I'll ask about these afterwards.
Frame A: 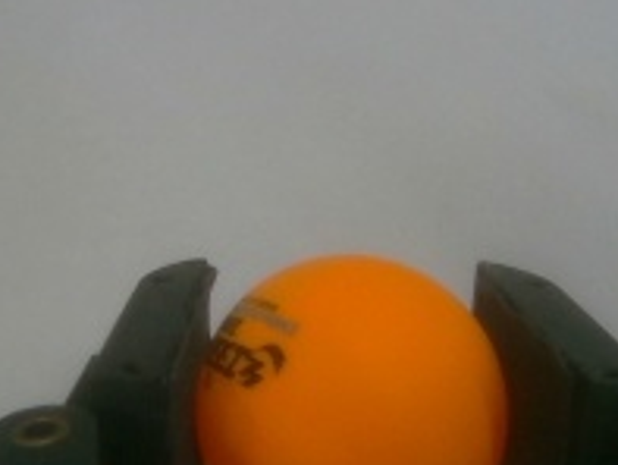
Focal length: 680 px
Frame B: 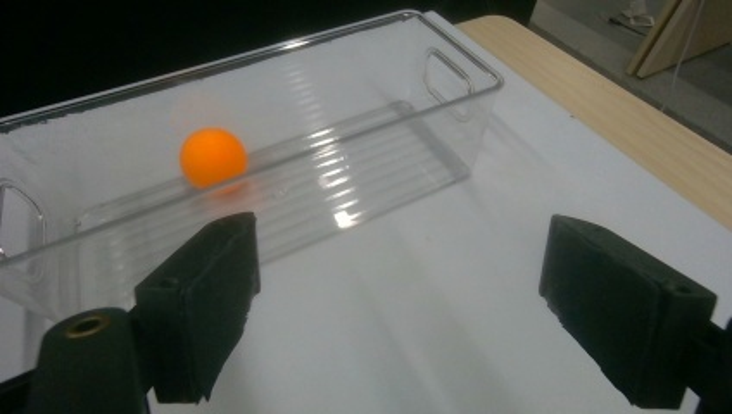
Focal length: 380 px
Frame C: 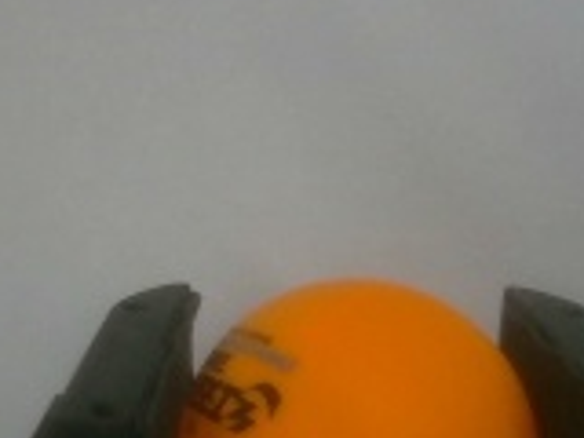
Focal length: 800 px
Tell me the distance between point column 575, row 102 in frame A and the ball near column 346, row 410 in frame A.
0.185 metres
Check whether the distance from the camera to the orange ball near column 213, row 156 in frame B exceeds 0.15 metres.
yes
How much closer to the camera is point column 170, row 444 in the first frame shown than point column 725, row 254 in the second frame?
0.152 metres
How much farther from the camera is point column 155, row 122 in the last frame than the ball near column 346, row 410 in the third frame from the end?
0.070 metres
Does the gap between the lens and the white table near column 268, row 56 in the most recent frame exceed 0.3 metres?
no
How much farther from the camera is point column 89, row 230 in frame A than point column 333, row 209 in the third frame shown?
0.053 metres
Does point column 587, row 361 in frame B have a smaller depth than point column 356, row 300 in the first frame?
no
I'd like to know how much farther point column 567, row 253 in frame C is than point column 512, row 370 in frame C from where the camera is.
0.046 metres
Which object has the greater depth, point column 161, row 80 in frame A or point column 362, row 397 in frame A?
point column 161, row 80 in frame A
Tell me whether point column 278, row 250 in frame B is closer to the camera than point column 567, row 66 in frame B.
yes
